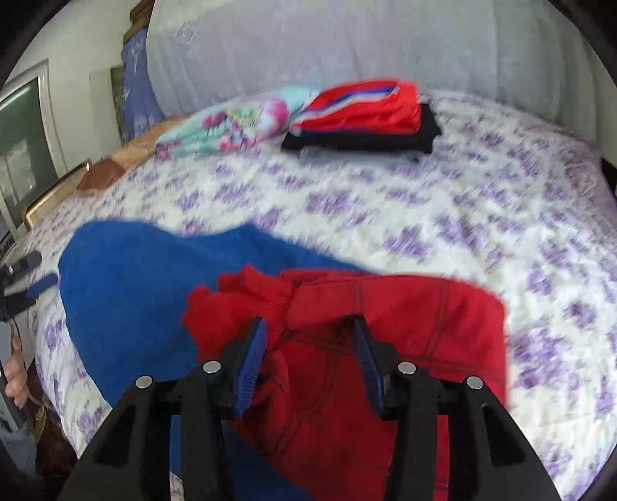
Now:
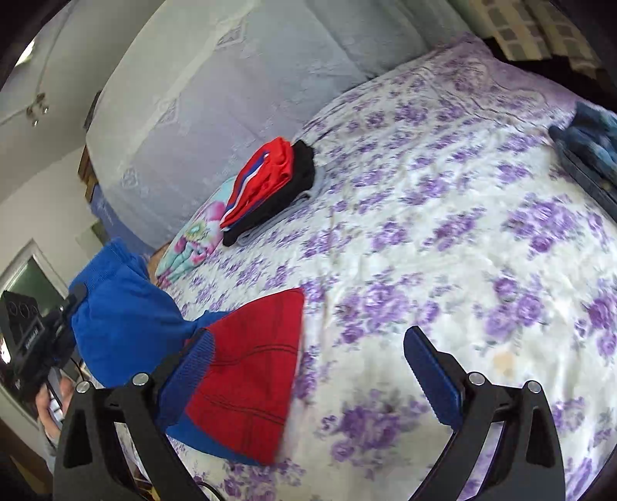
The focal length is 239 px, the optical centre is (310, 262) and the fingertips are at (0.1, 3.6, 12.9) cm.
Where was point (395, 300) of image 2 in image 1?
[556, 357]
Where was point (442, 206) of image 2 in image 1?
[573, 285]
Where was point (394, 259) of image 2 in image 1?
[548, 312]
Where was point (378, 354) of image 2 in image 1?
[550, 408]
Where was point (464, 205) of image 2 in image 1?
[588, 297]
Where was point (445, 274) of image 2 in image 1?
[582, 352]
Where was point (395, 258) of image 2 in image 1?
[549, 311]
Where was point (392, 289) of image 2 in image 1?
[553, 344]
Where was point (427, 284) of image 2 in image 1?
[573, 353]
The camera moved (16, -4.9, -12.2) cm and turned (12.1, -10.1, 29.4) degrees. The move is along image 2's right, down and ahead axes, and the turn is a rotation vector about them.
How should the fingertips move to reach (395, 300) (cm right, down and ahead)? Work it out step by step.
Same point in image 1: (556, 357)
Lens distortion: too large to triangulate
Estimated depth ≈ 17.5 cm
Right of the camera ≈ 6.6 cm
Down from the camera ≈ 3.0 cm
From the fingertips = (right, down, depth) - fingertips = (6.6, 3.0, 17.5) - (0.1, 3.6, 12.9) = (6.5, -0.6, 4.6) cm
Is that point where the fingertips would close? no
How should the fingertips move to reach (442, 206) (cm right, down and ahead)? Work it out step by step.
Same point in image 1: (573, 285)
Lens distortion: too large to triangulate
Estimated depth ≈ 21.4 cm
Right of the camera ≈ 13.6 cm
Down from the camera ≈ -5.8 cm
From the fingertips = (right, down, depth) - fingertips = (13.6, -5.8, 21.4) - (0.1, 3.6, 12.9) = (13.5, -9.4, 8.5) cm
Is that point where the fingertips would close? no
